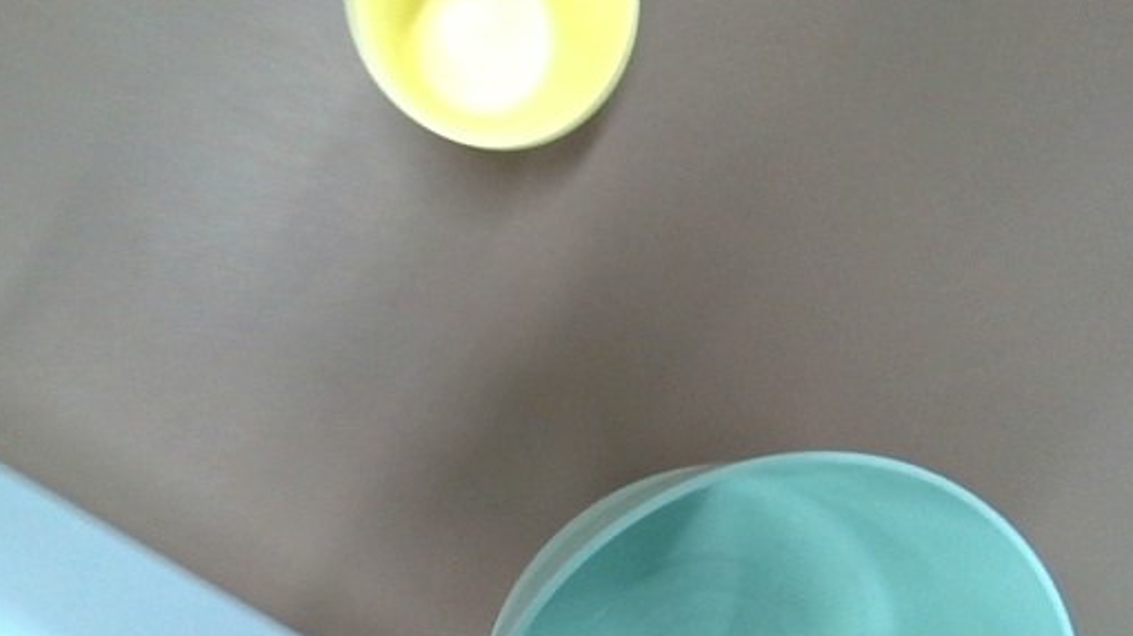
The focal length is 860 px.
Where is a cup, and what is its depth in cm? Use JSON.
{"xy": [492, 5], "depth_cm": 29.4}
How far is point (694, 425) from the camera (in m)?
0.351
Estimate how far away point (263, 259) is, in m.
0.313
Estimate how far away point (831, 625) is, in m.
0.208
